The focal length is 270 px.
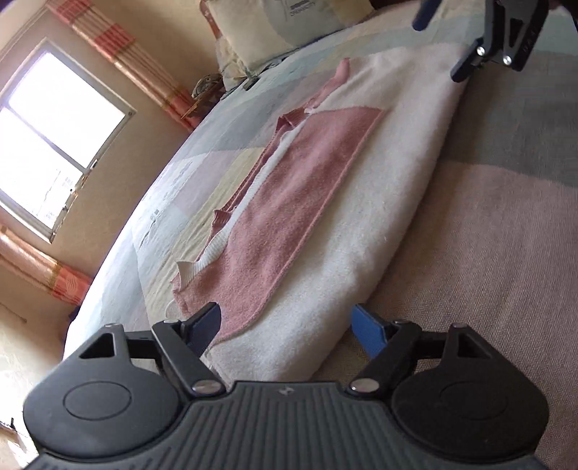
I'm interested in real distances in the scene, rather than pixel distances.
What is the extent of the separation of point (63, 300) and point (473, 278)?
271.6cm

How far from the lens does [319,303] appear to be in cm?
16.5

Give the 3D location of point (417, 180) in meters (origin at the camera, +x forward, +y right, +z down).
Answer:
(0.172, 0.091, -0.044)

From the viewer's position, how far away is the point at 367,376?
0.068m

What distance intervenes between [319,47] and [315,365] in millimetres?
878

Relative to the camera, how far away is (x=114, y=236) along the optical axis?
1999mm

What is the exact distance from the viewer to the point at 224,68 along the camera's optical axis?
1.266 meters

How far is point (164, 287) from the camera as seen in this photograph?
1.413ft

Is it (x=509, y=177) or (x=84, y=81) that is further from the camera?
(x=84, y=81)

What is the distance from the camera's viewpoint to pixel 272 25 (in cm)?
74.1

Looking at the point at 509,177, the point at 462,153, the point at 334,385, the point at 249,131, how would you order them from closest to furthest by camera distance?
the point at 334,385 < the point at 509,177 < the point at 462,153 < the point at 249,131

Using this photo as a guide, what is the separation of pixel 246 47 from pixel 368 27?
547mm

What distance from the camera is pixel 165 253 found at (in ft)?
1.684

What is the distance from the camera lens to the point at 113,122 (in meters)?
1.807

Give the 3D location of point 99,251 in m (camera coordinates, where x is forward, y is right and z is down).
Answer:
(1.950, -1.636, 0.063)

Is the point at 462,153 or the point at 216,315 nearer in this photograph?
the point at 216,315

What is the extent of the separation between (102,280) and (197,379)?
44.63 inches

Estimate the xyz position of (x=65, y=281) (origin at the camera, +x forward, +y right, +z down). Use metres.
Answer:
(1.681, -1.840, 0.309)

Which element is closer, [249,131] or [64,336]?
[249,131]

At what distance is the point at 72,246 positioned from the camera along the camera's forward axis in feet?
5.936

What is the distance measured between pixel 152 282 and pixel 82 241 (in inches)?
80.25

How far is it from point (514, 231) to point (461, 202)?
0.045 m

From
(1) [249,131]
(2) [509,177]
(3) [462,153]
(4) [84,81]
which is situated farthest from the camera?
(4) [84,81]
